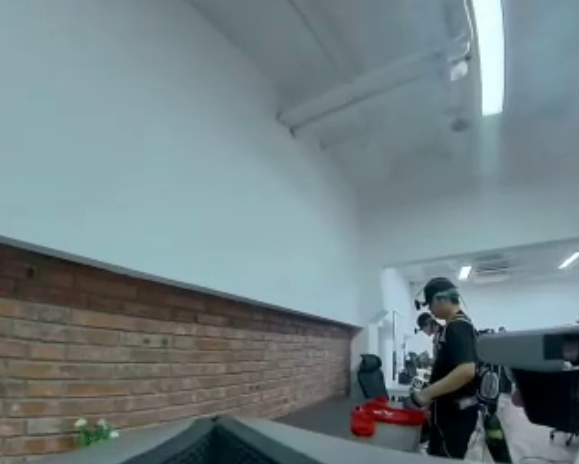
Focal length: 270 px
checking depth order, point <231, 446> or point <11, 183> nearer the camera?

point <231, 446>

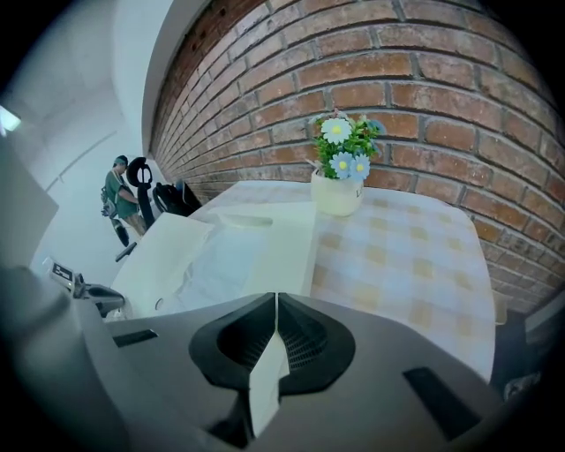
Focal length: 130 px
checking depth order, point <310, 110> or point <228, 135> nearer the camera?

point <310, 110>

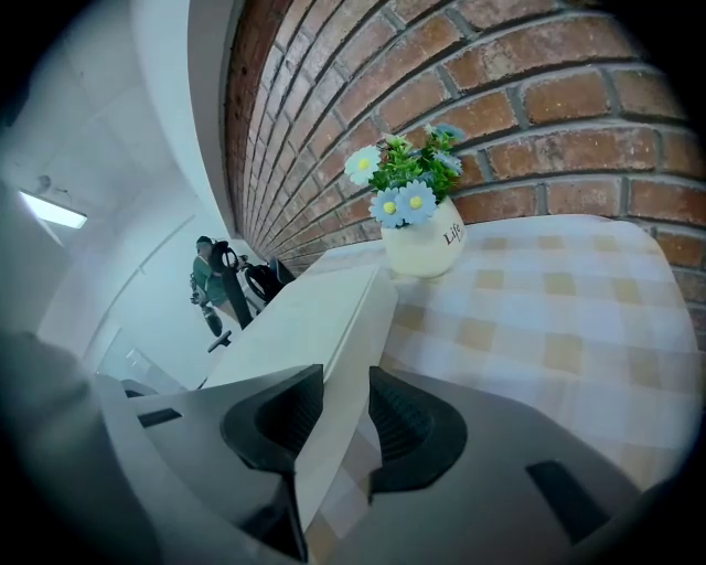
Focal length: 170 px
checking depth order, point <339, 233> or point <484, 402> nearer the camera?

point <484, 402>

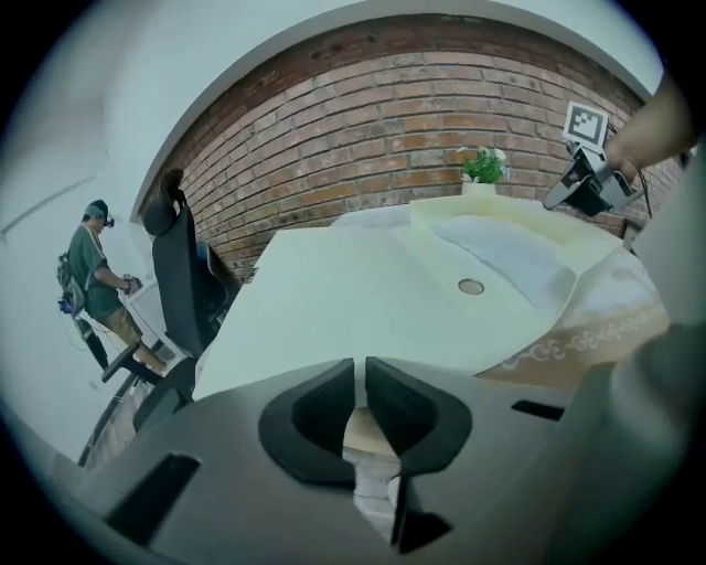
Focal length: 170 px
checking depth order, point <349, 158> or point <230, 257> nearer the camera?

point <349, 158>

